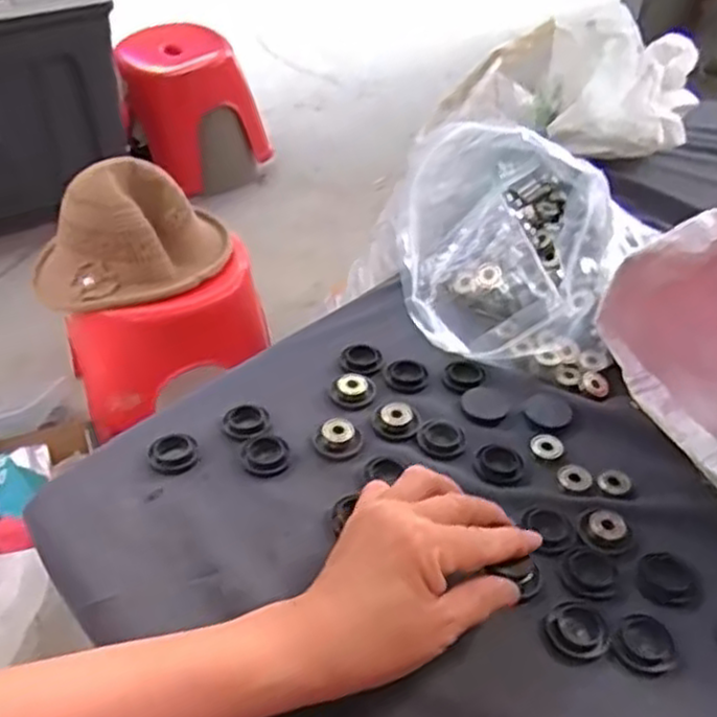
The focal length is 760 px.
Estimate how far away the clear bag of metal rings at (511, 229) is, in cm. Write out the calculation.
Opposite edges: (396, 235), (657, 235)
True size ≈ 21.0 cm
Size in the image = 657 - 396 = 261 px
Depth = focal length * true size / size in the image = 760 * 21.0 / 261 = 61.1 cm
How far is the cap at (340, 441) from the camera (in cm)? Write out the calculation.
Opposite edges: (312, 439), (362, 439)
True size ≈ 3.4 cm
Size in the image = 362 - 312 = 50 px
Depth = focal length * true size / size in the image = 760 * 3.4 / 50 = 51.7 cm
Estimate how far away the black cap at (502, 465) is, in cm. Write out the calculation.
Opposite edges: (475, 465), (523, 465)
True size ≈ 3.2 cm
Size in the image = 523 - 475 = 48 px
Depth = focal length * true size / size in the image = 760 * 3.2 / 48 = 50.7 cm
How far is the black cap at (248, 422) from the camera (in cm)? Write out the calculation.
Opposite edges: (221, 423), (270, 423)
True size ≈ 3.4 cm
Size in the image = 270 - 221 = 49 px
Depth = focal length * true size / size in the image = 760 * 3.4 / 49 = 52.7 cm
